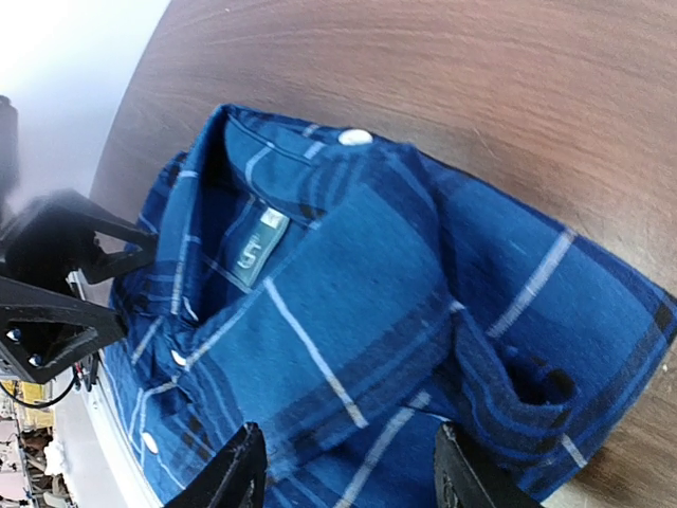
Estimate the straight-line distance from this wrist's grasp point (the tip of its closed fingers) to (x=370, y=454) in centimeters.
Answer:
0.9

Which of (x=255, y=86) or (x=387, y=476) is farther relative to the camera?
(x=255, y=86)

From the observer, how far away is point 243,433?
84mm

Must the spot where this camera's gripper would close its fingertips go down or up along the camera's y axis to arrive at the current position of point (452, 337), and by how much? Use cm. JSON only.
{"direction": "up", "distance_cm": 3.3}

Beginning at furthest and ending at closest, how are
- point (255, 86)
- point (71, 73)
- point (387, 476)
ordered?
point (71, 73) > point (255, 86) > point (387, 476)

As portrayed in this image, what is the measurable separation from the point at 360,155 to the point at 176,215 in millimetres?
102

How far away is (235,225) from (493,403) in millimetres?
139

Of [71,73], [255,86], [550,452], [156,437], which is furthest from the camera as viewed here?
[71,73]

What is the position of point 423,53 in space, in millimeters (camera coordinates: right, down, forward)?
(39, -96, 152)

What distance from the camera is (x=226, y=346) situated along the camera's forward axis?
0.374ft

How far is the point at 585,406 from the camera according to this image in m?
0.08

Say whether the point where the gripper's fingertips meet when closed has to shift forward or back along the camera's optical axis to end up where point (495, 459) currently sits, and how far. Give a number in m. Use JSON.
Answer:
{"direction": "back", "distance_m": 0.018}

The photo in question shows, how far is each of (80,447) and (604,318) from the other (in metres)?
0.69

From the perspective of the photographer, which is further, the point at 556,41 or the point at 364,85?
the point at 364,85

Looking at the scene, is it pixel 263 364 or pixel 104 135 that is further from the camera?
pixel 104 135

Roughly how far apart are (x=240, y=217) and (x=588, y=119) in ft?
0.52

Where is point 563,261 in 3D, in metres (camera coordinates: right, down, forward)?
(0.063, 0.003, 0.090)

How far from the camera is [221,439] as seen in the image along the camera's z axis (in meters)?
0.12

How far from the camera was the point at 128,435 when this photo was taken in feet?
0.62

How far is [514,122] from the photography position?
0.12 metres

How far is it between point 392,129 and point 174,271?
118 mm

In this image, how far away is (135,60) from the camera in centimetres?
47.0

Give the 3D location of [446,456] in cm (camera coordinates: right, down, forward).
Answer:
(2.6, 5.2, 7.9)

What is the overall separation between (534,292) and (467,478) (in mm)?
55

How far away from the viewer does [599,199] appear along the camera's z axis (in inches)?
4.02

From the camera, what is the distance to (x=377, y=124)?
16.3 centimetres

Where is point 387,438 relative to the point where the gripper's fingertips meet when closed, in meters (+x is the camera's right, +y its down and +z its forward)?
(0.011, -0.001, 0.001)
